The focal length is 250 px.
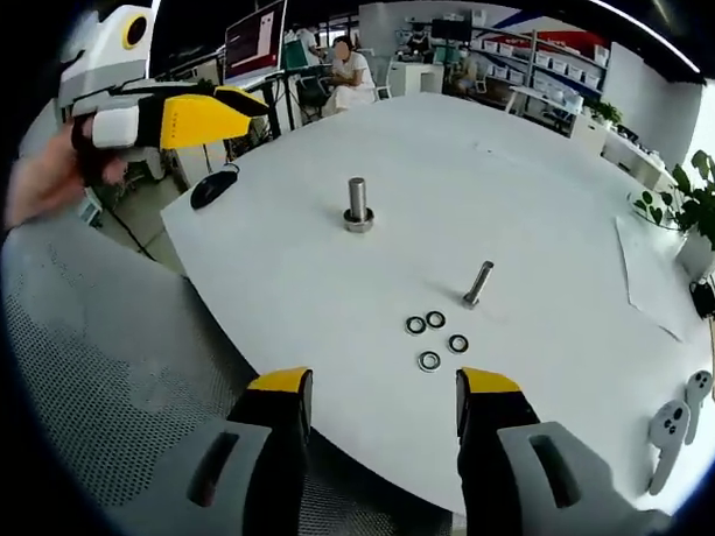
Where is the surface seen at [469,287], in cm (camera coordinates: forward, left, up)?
(24.4, -11.9, -2.1)

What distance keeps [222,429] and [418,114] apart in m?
0.82

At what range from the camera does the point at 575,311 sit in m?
0.20

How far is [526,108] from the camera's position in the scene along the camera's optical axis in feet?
9.32

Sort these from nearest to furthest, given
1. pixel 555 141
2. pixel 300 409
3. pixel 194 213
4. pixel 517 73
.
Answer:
pixel 300 409
pixel 194 213
pixel 555 141
pixel 517 73

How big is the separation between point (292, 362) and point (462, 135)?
2.044 ft

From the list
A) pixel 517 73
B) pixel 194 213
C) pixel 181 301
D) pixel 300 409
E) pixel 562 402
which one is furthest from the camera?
pixel 517 73

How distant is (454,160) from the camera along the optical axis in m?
0.43

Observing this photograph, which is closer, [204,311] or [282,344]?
[282,344]

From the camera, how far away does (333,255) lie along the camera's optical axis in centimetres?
28.7

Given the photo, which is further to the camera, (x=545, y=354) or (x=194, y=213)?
(x=194, y=213)

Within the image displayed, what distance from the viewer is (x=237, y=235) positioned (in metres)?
0.33

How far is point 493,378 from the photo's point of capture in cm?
8.5

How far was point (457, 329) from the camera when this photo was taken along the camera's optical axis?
0.706 feet

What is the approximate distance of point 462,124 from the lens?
0.59 m

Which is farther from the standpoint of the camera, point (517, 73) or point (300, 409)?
point (517, 73)

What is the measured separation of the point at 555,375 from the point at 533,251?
0.558ft

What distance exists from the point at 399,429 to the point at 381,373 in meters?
0.05

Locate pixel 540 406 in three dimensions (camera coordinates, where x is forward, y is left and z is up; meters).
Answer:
(0.151, -0.163, -0.128)

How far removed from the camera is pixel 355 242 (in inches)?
11.72

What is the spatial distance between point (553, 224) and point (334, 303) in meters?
0.35

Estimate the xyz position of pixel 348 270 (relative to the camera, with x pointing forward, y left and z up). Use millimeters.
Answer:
(271, 10, -3)

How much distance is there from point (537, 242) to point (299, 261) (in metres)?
0.32
